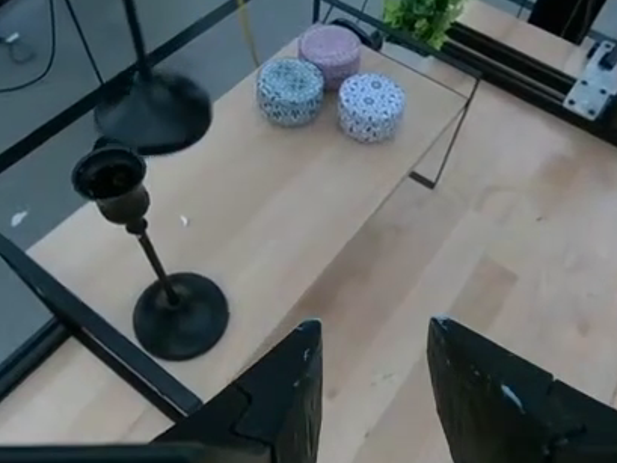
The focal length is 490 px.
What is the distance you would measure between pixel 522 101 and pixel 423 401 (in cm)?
49.0

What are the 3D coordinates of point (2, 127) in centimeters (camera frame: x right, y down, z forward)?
(-108.4, -36.8, 177.5)

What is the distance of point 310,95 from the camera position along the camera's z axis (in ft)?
1.463

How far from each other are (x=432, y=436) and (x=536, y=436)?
44.9 centimetres

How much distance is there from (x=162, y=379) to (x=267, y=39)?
2.030 metres

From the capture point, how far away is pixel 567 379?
0.500m

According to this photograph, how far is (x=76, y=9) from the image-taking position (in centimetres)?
217.2

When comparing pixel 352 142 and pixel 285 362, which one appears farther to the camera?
pixel 352 142

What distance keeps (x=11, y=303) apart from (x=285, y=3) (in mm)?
1687

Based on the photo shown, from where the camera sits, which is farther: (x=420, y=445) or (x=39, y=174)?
(x=39, y=174)

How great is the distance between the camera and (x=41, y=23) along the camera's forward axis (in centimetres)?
209.9

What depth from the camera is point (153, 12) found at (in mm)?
2187

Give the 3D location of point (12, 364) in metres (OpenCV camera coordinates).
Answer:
(-0.282, 0.127, 0.469)

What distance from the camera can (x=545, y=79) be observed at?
2.412 feet

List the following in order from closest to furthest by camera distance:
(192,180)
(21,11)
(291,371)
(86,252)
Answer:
(291,371), (86,252), (192,180), (21,11)

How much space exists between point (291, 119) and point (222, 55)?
1.757 meters

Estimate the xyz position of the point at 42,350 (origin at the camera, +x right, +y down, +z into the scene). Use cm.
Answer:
(-26.0, 11.7, 48.2)

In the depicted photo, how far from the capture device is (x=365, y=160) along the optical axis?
45.7 centimetres

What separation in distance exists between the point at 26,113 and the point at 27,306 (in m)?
0.790

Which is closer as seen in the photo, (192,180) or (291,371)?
(291,371)

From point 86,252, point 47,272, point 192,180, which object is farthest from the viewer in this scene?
point 192,180

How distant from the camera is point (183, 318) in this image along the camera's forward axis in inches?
13.72

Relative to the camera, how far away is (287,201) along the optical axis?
42.8cm
